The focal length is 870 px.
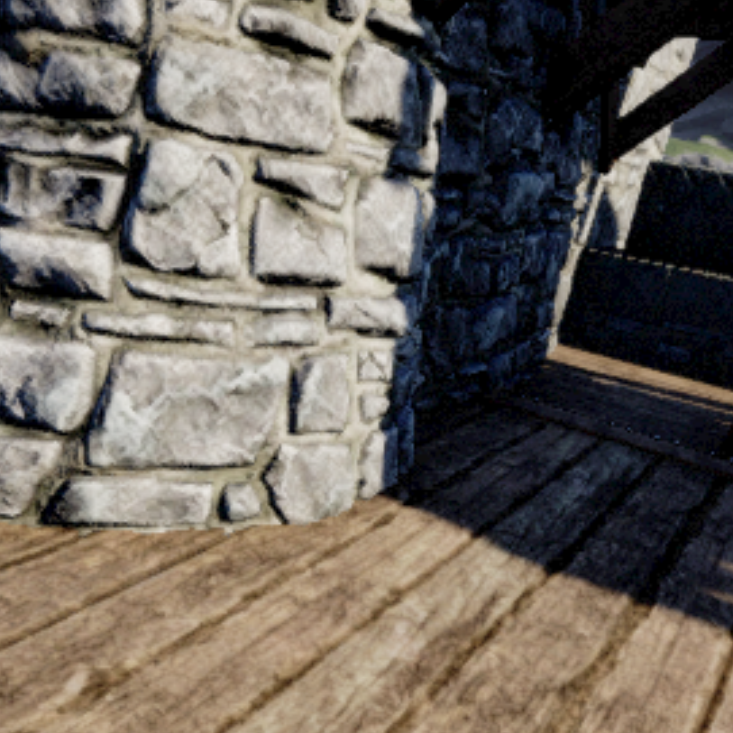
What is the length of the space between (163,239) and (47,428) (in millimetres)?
929

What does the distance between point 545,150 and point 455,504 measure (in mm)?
3708

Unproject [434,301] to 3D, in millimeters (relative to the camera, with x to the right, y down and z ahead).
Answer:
(442, -411, 6074)

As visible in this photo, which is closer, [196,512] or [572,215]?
[196,512]

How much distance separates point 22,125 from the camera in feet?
11.4

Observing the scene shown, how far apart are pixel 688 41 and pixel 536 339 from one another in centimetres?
499

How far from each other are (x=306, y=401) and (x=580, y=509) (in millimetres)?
1881

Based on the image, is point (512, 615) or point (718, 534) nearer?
point (512, 615)

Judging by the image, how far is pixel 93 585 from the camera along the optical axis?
326 cm

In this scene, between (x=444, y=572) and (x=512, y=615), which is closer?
(x=512, y=615)

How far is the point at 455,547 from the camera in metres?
4.23

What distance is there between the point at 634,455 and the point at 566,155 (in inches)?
115

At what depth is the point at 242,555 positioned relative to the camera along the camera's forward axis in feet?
12.2

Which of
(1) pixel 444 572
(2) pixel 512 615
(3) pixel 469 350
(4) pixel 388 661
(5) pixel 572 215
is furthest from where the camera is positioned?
(5) pixel 572 215

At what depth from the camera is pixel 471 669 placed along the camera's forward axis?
3.20 metres

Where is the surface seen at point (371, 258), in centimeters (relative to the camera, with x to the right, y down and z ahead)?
(1, -49, 420)

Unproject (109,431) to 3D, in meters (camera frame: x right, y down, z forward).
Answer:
(-1.09, 0.28, 3.57)

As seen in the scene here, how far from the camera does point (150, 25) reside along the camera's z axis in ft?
11.1

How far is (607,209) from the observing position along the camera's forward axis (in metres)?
10.2

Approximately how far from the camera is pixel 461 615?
11.7 ft

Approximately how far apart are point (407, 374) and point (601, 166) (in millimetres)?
5467

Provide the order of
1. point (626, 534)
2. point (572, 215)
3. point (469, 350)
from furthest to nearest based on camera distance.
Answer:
point (572, 215) > point (469, 350) > point (626, 534)

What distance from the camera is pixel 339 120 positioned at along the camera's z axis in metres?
3.86
